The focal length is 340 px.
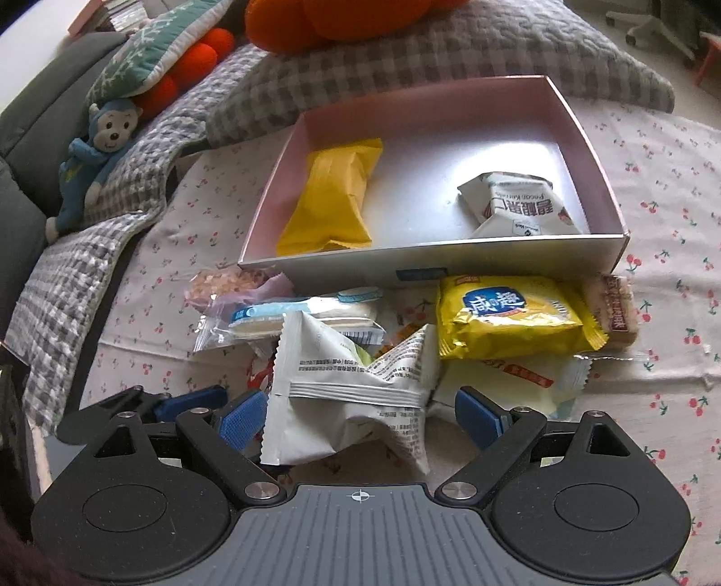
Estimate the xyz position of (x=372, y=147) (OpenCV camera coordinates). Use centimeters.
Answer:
(0.9, -14.1, 26.7)

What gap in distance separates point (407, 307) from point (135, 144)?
0.61 metres

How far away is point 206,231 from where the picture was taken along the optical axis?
347 millimetres

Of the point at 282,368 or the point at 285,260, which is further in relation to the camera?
the point at 285,260

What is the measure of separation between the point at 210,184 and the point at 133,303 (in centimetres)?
18.6

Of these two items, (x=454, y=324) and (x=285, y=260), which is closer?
(x=454, y=324)

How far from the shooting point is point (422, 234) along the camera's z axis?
240 mm

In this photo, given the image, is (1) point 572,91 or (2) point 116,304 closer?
(1) point 572,91

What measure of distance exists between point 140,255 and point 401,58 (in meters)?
0.41

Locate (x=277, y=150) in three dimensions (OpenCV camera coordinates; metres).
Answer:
(-0.103, -0.198, 0.373)

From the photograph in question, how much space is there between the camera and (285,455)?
0.467 ft

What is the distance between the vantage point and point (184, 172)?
42.6cm

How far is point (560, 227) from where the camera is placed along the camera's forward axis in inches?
6.73

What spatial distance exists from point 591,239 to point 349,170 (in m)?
0.18

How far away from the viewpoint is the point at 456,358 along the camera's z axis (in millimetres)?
151

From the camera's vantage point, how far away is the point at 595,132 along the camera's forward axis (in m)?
0.23

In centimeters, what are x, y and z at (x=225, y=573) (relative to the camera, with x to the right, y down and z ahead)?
(-2.0, 3.8, 3.5)

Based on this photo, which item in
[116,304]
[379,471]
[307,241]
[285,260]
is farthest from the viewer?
[116,304]

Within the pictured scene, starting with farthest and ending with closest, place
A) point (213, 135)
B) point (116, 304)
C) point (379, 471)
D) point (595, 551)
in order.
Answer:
point (213, 135), point (116, 304), point (379, 471), point (595, 551)

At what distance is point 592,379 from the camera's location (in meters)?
0.16

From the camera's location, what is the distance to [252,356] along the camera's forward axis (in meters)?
0.25

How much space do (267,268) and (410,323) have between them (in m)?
0.10

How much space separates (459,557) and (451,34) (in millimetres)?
430
